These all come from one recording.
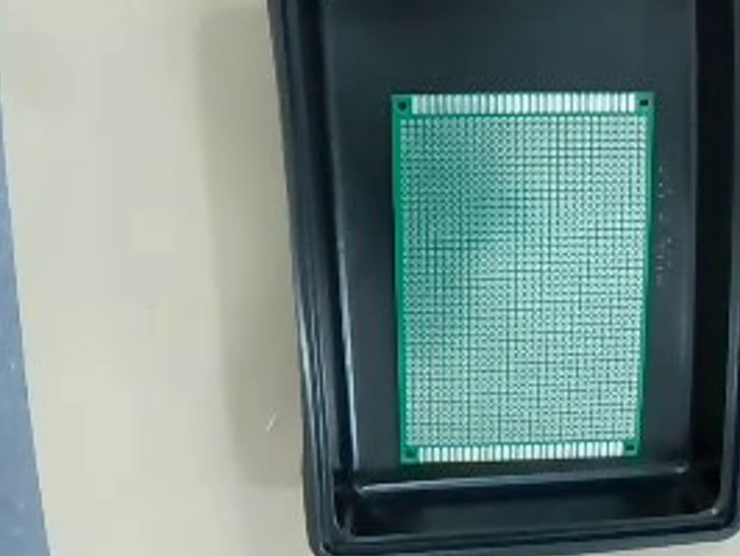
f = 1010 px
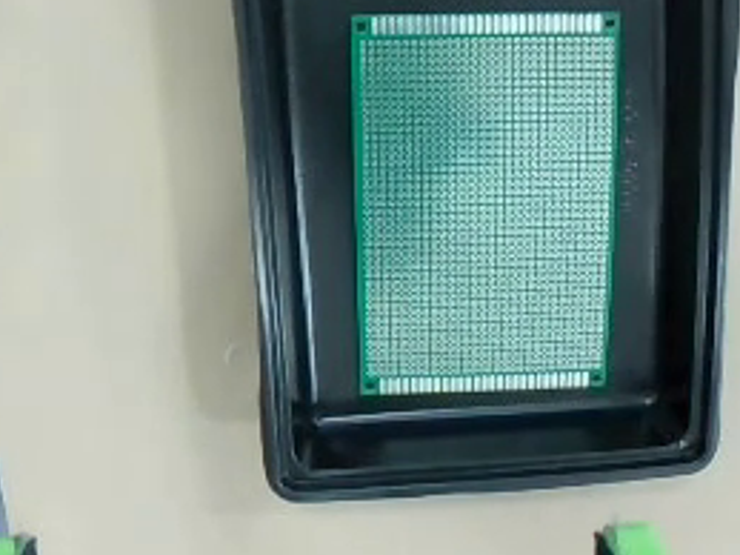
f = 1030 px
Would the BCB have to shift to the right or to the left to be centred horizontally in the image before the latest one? left
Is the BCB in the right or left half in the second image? right
